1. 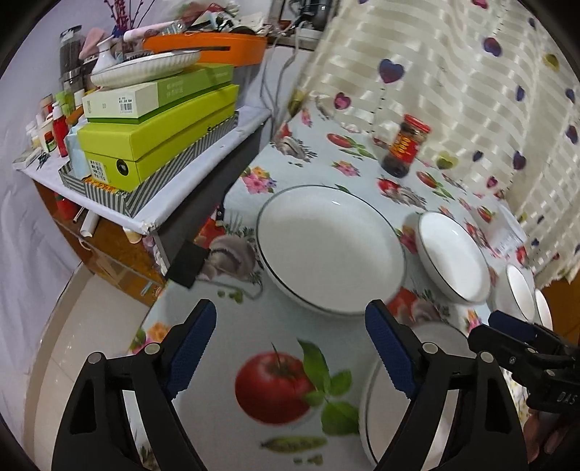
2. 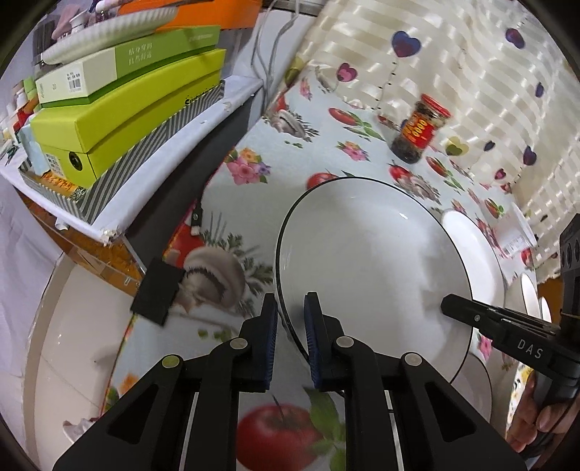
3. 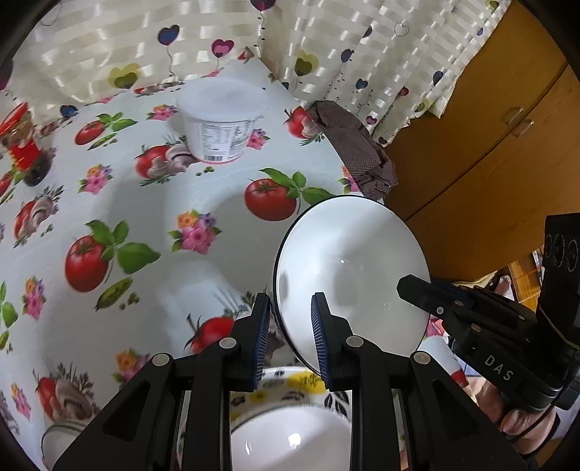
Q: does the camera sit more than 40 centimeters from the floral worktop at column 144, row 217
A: No.
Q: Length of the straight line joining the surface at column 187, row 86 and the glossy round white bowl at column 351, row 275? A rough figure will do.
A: Approximately 30 centimeters.
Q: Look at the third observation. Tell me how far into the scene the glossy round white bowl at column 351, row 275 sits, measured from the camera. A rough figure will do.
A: Approximately 17 centimeters.
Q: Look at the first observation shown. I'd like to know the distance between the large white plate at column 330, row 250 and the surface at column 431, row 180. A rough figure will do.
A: Approximately 44 centimeters.
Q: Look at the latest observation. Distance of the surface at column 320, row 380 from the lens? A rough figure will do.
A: Approximately 17 centimeters.
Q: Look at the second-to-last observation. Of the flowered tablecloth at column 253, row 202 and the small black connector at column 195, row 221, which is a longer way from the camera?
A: The flowered tablecloth.
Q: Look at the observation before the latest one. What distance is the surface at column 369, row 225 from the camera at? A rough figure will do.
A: Approximately 18 centimeters.
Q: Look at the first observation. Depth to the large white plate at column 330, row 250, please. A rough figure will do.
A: Approximately 26 centimeters.
